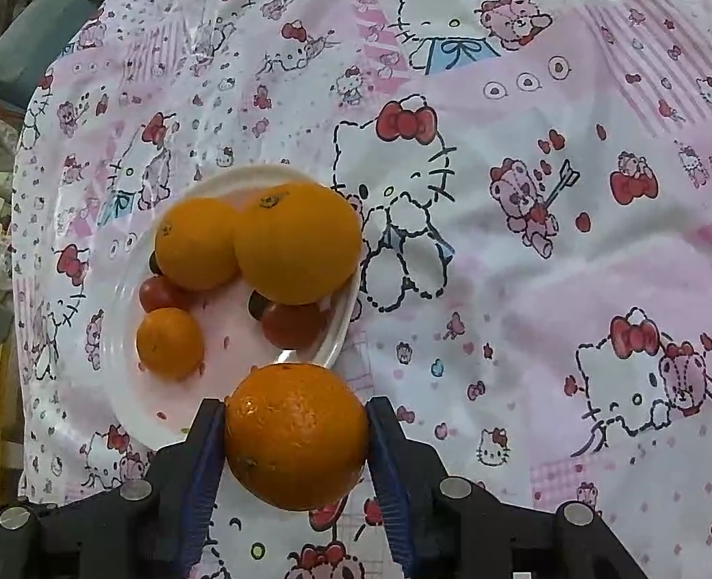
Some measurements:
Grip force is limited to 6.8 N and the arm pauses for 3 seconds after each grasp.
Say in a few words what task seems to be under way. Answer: Moving an orange with a gripper.
For this image, determine the depth of the orange seen at (x=297, y=437). Answer in meters. Tell me briefly. Answer: 0.096 m from the camera.
Compare the depth of the spot at (x=180, y=172) and the plate seen at (x=121, y=341). Which is farther? Answer in a sentence. Answer: The spot at (x=180, y=172) is farther.
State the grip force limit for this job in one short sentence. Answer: The grip force limit is 6.8 N.
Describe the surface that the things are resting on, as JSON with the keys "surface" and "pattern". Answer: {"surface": "white and pink cloth or cover", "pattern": "cartoon cats with red bows, bears and hearts"}
Work out how far the spot at (x=269, y=455) is from the camera's viewpoint. Answer in meters. Tell me briefly. Answer: 0.095 m or so.
How far does the camera sit from the spot at (x=73, y=364) (meters)? Answer in a sentence. Answer: I'd say 0.289 m.
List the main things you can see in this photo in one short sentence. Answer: There are several orange fruits, some small red and dark round fruits, a pale plate, a patterned cloth and a black gripper.
